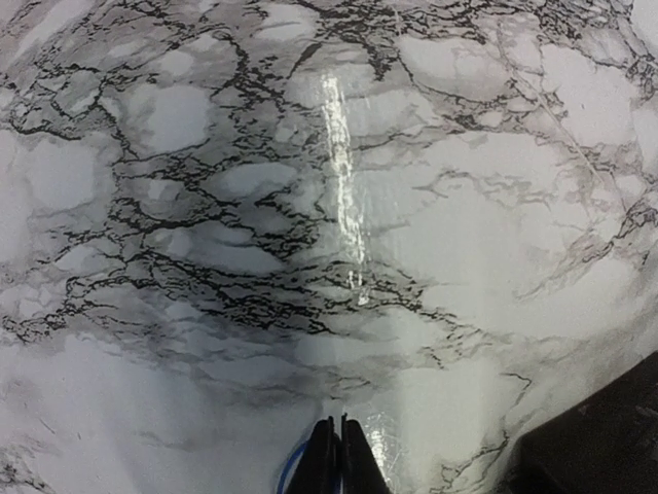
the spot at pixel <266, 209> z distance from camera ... 0.10 metres.
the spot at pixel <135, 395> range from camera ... 0.10 metres.
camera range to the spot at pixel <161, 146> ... 0.09 metres.
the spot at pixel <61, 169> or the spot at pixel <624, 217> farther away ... The spot at pixel <624, 217>.
